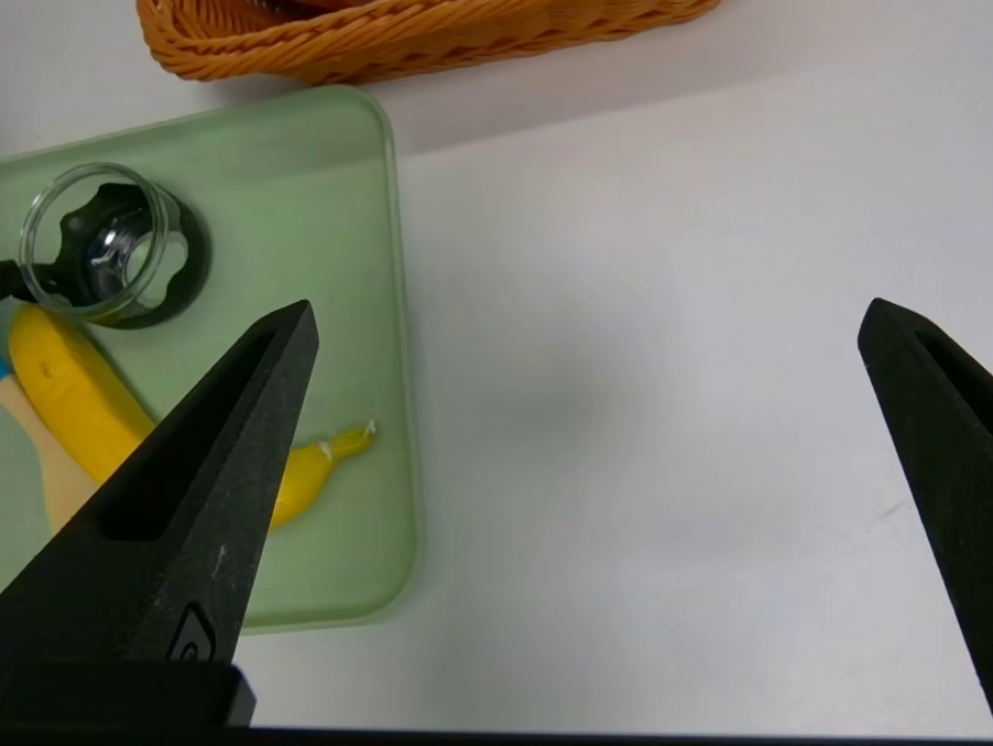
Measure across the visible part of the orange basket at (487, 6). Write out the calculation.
Physical size ≈ 25.4 cm
Edge pixels: (140, 18), (694, 18)
Size in pixels = 694 - 140 = 554 px
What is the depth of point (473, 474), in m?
0.33
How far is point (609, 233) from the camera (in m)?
0.34
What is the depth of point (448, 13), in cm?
28.1
